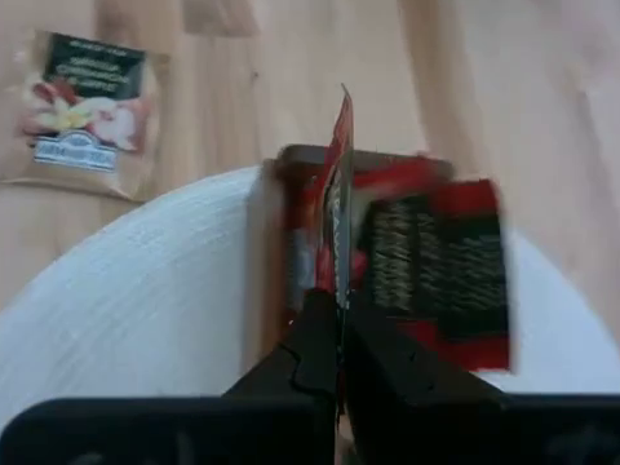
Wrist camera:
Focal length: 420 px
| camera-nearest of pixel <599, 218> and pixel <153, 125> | pixel <153, 125> |
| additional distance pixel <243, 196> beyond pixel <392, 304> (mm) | 63 |
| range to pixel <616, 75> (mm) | 301 |
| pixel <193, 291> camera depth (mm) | 182 |
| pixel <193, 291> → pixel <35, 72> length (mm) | 125 |
